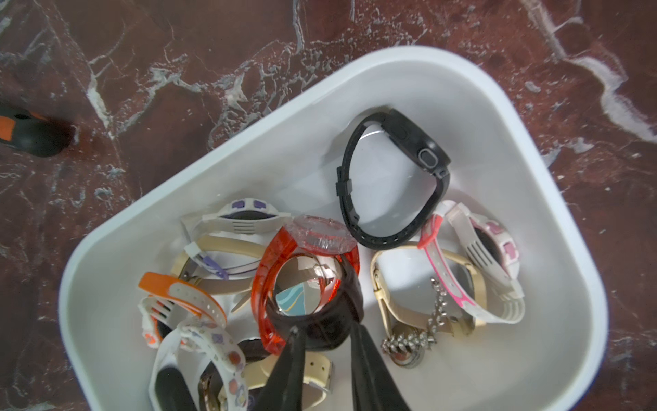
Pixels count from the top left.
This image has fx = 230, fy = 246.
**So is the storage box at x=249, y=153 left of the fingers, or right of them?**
Left

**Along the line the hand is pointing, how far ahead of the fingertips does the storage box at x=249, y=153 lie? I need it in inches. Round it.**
Approx. 2 inches

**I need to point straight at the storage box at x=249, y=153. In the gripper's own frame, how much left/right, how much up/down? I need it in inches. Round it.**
2 inches left, 2 inches up

